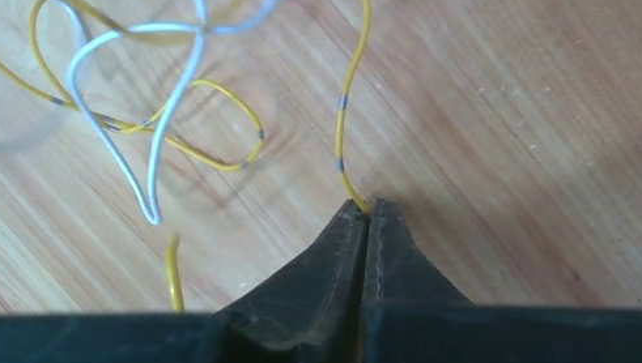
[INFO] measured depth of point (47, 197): 20.6 cm
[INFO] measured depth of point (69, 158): 19.5 cm
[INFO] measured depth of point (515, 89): 12.5 cm
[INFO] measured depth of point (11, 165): 20.8 cm
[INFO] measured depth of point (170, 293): 19.7 cm
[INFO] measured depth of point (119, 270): 20.4 cm
